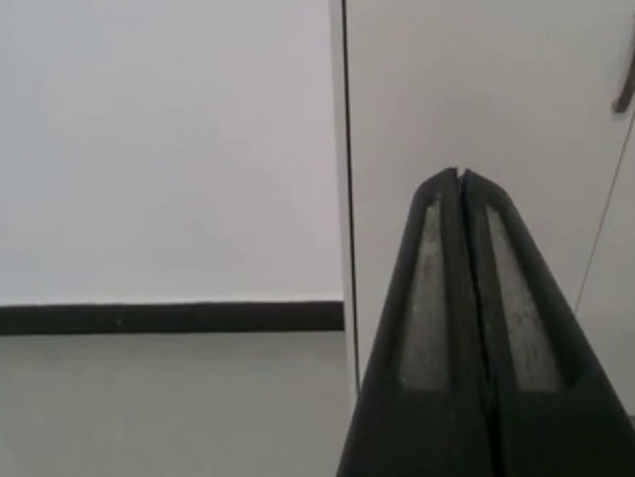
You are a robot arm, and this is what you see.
Please estimate how far pixel (x=396, y=26) lies from pixel (x=198, y=8). Use inches.
15.6 in
Estimate the camera's range to pixel (x=56, y=64). Use inches.
34.2 in
So how far away from us is pixel (x=151, y=179) in this picture in inches?
38.9 in
is pixel (x=632, y=16) closer than 30 in to the camera
True or false?
True
